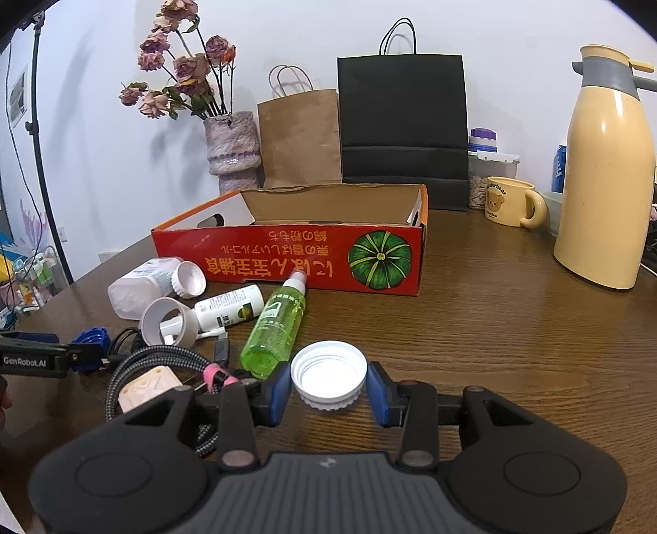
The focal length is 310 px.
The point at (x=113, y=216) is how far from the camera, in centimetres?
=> It's about 98.6 centimetres away.
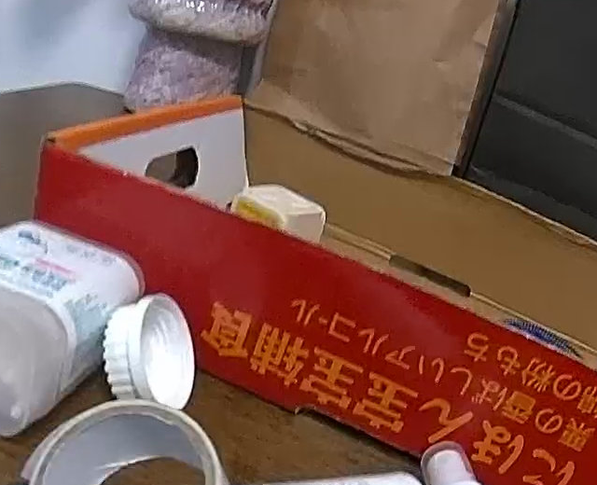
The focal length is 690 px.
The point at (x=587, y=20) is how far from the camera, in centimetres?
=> It's about 52.5 centimetres away.
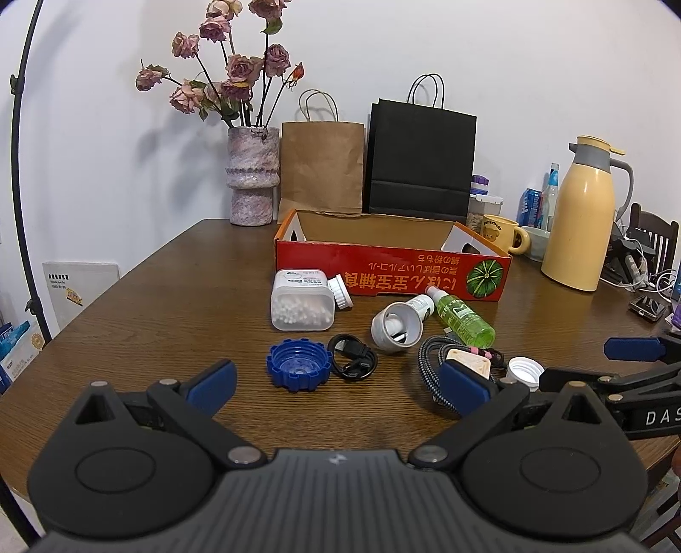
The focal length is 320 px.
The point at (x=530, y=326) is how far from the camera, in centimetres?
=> It's about 37.1 centimetres away.
